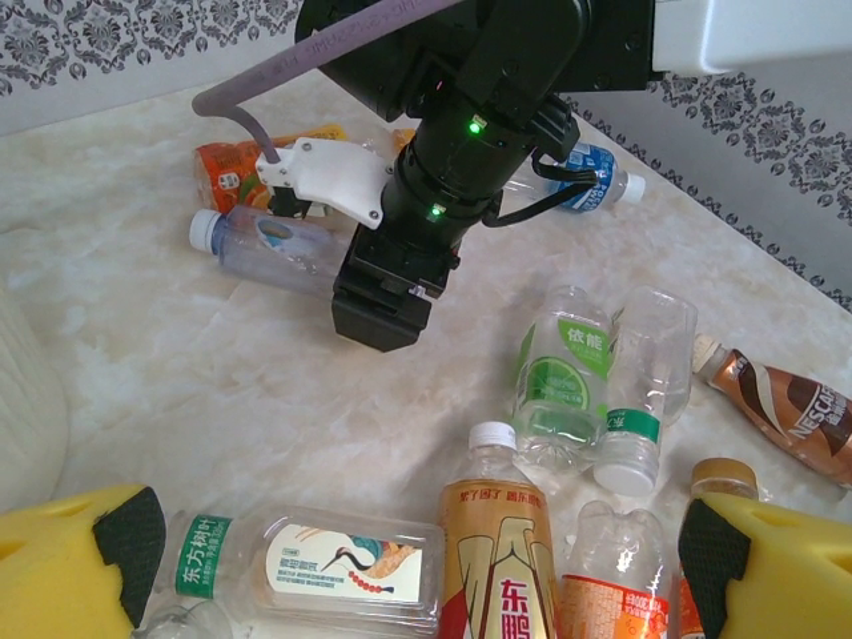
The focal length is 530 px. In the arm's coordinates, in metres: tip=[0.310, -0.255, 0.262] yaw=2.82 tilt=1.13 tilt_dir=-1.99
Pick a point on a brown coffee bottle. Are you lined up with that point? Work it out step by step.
Brown coffee bottle: pixel (784, 406)
Going straight down, the gripper lands: below the image
Offset right in the image: about 0.322 m
Offset up in the image: about 0.162 m
Image right, in the arm's axes = (cos(yaw), sin(yaw)) = (cos(2.82), sin(2.82)) = (-0.949, 0.316)
Image up, in the arm's axes = (-sin(yaw), cos(yaw)) = (-0.316, -0.949)
Move = offset right * image right + offset up * image up = 0.322 * (-0.949, 0.316) + 0.162 * (-0.316, -0.949) = (-0.357, -0.052) m
Target = tip + move = (0.310, -0.255) + (-0.357, -0.052) = (-0.047, -0.307) m
Length of the move = sqrt((-0.357)^2 + (-0.052)^2) = 0.361 m
Lined up (within 0.02 m)? 0.361 >= 0.02, so no
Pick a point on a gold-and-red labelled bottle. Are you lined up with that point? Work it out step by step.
Gold-and-red labelled bottle: pixel (511, 559)
Going straight down, the gripper lands: below the image
Offset right in the image: about 0.085 m
Offset up in the image: about 0.039 m
Image right, in the arm's axes = (cos(yaw), sin(yaw)) = (cos(2.82), sin(2.82)) = (-0.949, 0.316)
Image up, in the arm's axes = (-sin(yaw), cos(yaw)) = (-0.316, -0.949)
Move = offset right * image right + offset up * image up = 0.085 * (-0.949, 0.316) + 0.039 * (-0.316, -0.949) = (-0.093, -0.010) m
Target = tip + move = (0.310, -0.255) + (-0.093, -0.010) = (0.217, -0.265) m
Length of the move = sqrt((-0.093)^2 + (-0.010)^2) = 0.094 m
Lined up (within 0.02 m)? 0.094 >= 0.02, so no
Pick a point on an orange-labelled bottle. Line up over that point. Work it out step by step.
Orange-labelled bottle: pixel (234, 165)
Going straight down, the gripper lands: below the image
Offset right in the image: about -0.112 m
Offset up in the image: about 0.317 m
Image right, in the arm's axes = (cos(yaw), sin(yaw)) = (cos(2.82), sin(2.82)) = (-0.949, 0.316)
Image up, in the arm's axes = (-sin(yaw), cos(yaw)) = (-0.316, -0.949)
Move = offset right * image right + offset up * image up = -0.112 * (-0.949, 0.316) + 0.317 * (-0.316, -0.949) = (0.006, -0.336) m
Target = tip + move = (0.310, -0.255) + (0.006, -0.336) = (0.316, -0.591) m
Length of the move = sqrt(0.006^2 + (-0.336)^2) = 0.336 m
Lined up before moving (within 0.02 m)? 0.336 >= 0.02, so no
